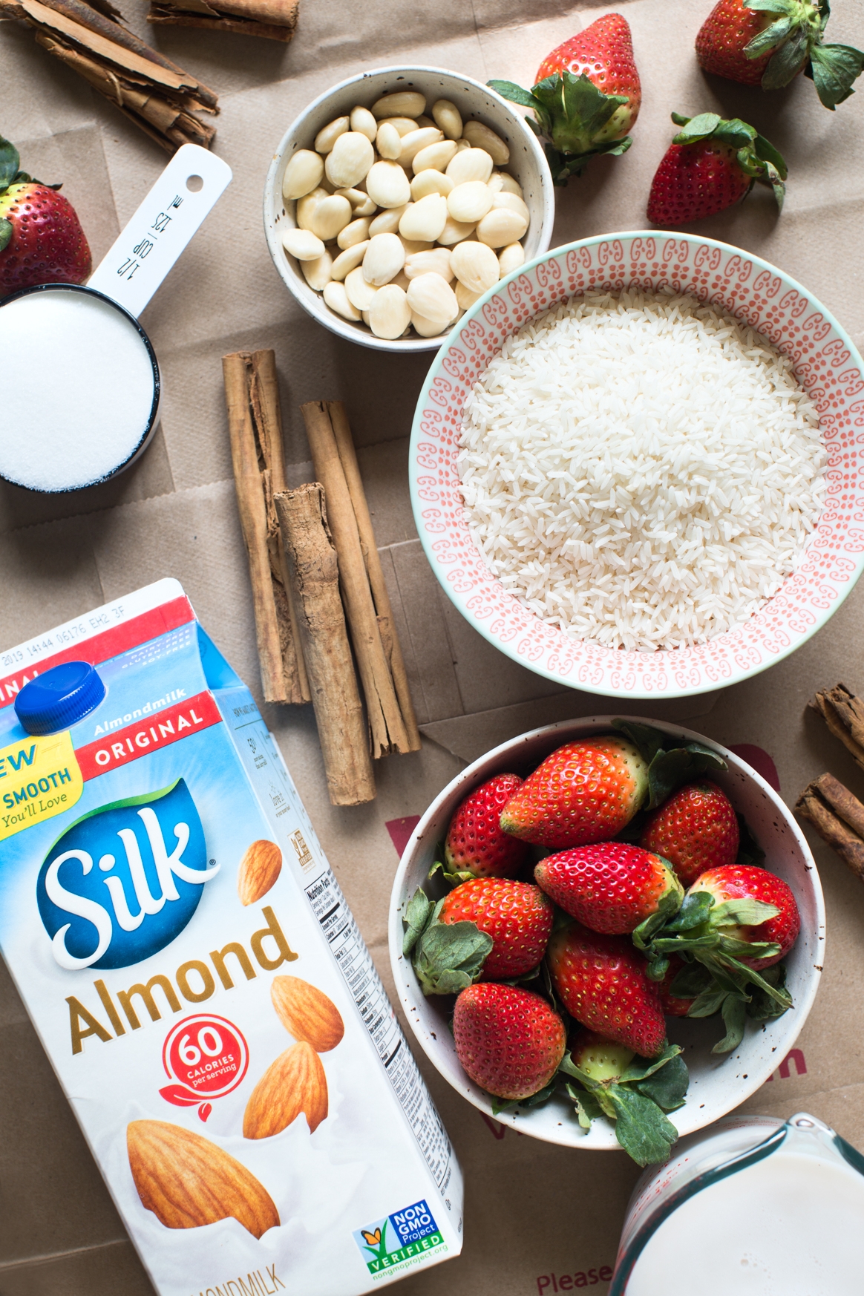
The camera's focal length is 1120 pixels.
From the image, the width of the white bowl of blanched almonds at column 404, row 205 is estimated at eleven centimetres.
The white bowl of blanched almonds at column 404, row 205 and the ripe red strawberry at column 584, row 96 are eight centimetres apart.
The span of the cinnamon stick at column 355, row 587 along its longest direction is fifteen centimetres.
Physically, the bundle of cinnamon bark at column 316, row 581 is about nineteen centimetres in length.
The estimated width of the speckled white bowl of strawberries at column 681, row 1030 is sixteen centimetres.
